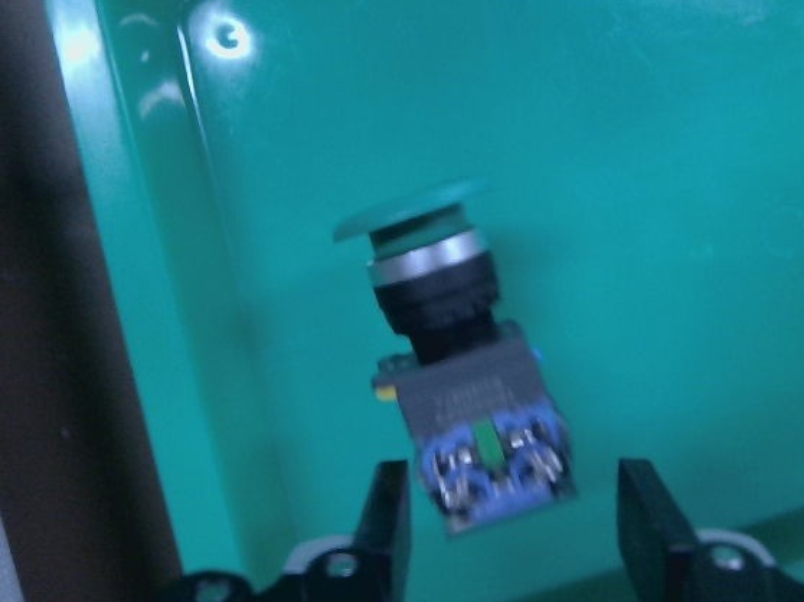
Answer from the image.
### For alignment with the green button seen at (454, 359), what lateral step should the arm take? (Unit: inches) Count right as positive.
-0.6

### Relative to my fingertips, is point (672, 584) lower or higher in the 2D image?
lower

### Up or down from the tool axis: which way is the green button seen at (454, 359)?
up

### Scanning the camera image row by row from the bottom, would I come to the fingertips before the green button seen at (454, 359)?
yes

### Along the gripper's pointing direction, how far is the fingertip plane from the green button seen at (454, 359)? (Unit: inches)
0.3

